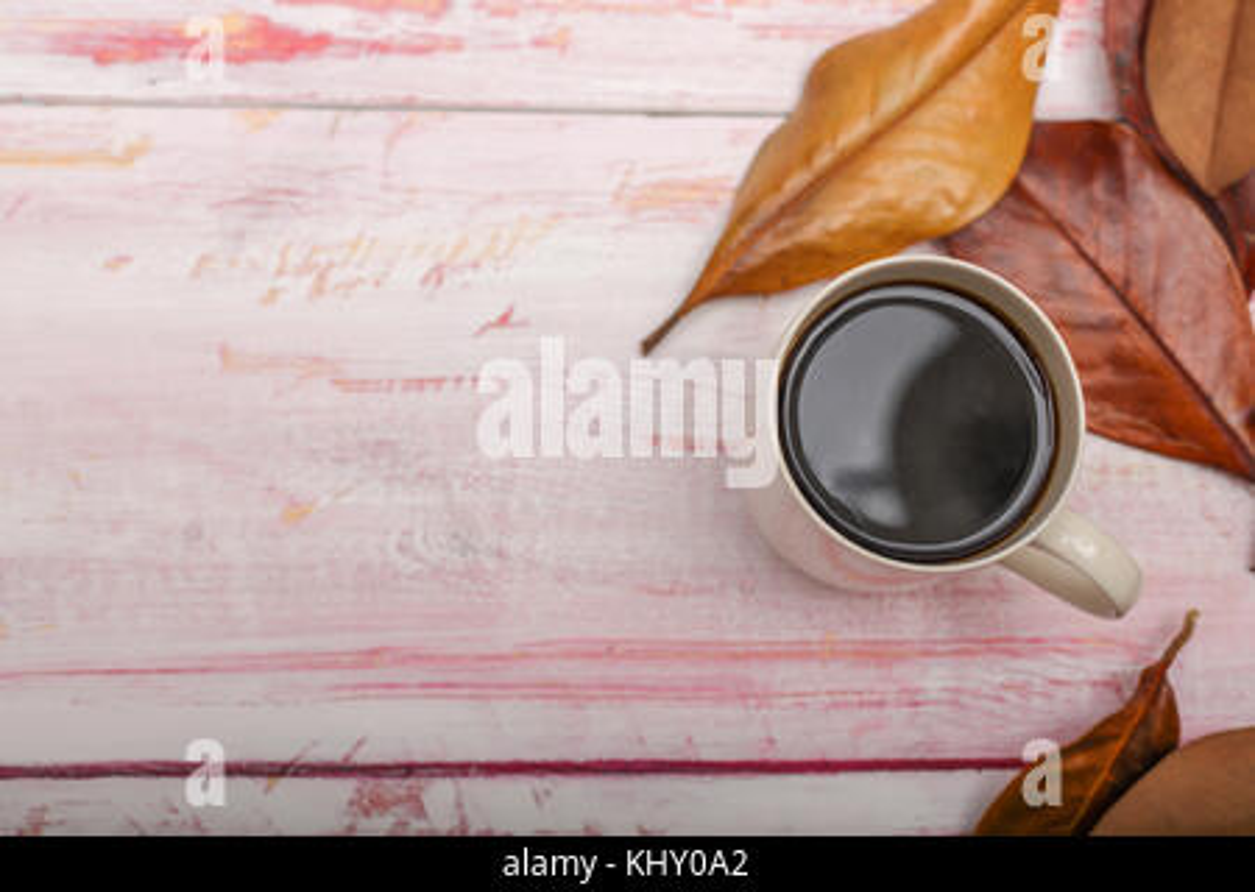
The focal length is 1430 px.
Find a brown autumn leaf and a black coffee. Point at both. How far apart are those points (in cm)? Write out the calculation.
Brown autumn leaf: pixel (1100, 759), depth ≈ 44.2 cm
Black coffee: pixel (916, 422), depth ≈ 40.2 cm
Offset in the image plane ≈ 12.2 cm
Depth offset = 44.2 - 40.2 = 4.0 cm
Straight-line distance = sqrt(offset in the image plane^2 + depth offset^2) = sqrt(12.2^2 + 4.0^2) = 12.8 cm
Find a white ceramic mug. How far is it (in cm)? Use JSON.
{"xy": [1044, 525], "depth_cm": 36.5}
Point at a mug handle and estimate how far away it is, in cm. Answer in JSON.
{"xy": [1080, 567], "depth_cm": 37.1}
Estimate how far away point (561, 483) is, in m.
0.444
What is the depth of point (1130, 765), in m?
0.443
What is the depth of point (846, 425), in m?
0.402
